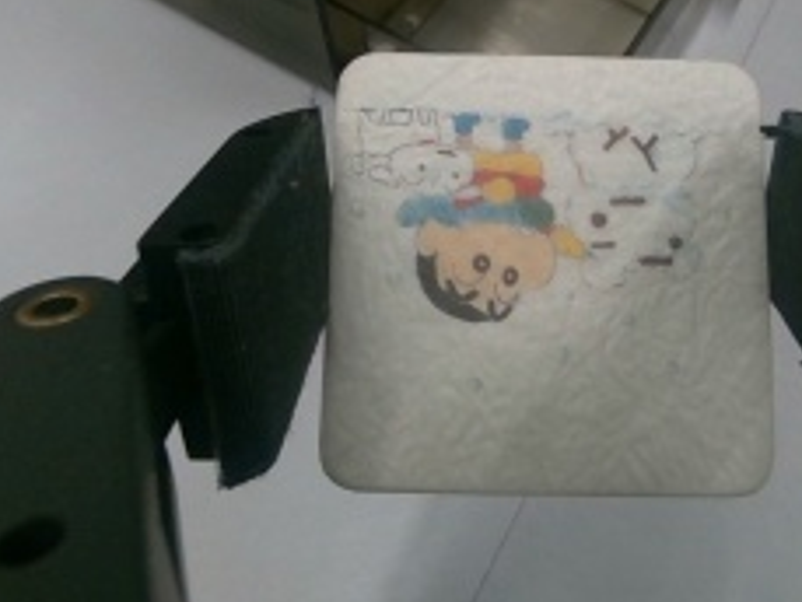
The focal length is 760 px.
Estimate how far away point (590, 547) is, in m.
0.170
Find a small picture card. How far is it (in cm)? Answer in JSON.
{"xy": [551, 320], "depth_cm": 8.8}
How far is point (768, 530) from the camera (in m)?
0.174
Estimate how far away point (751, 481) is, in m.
0.088
